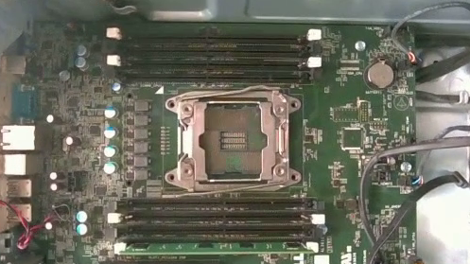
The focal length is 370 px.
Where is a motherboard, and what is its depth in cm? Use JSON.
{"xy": [207, 149], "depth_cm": 28.3}
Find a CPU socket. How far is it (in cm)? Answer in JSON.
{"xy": [232, 130], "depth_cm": 28.4}
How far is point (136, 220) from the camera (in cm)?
28.1
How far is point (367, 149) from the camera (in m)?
0.290
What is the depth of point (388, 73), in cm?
28.6
